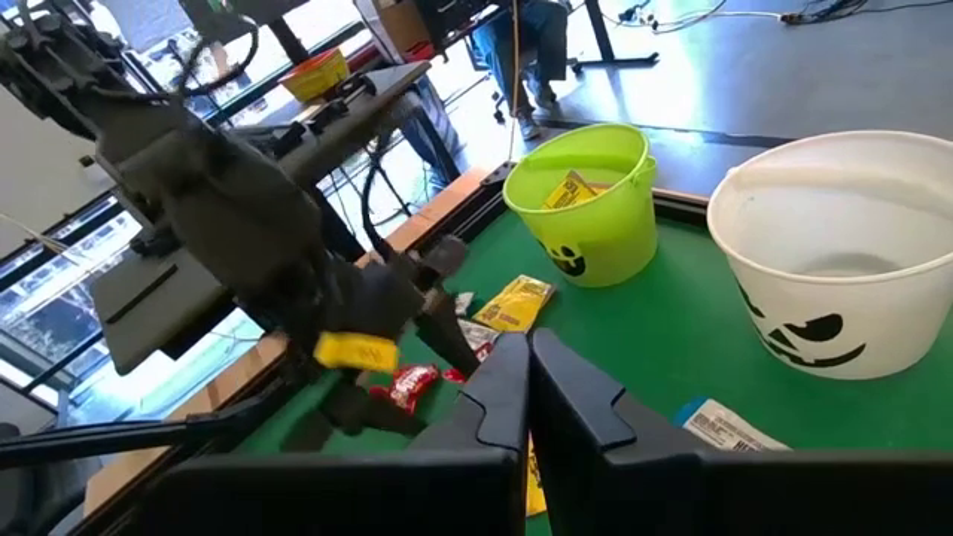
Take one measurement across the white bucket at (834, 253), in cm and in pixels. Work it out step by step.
Physical size ≈ 17.1 cm
Edge pixels: (830, 133), (830, 378)
Size in the image = 378 - 133 = 245 px
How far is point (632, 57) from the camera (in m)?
3.217
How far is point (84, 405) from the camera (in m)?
2.694
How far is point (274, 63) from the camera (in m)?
2.987
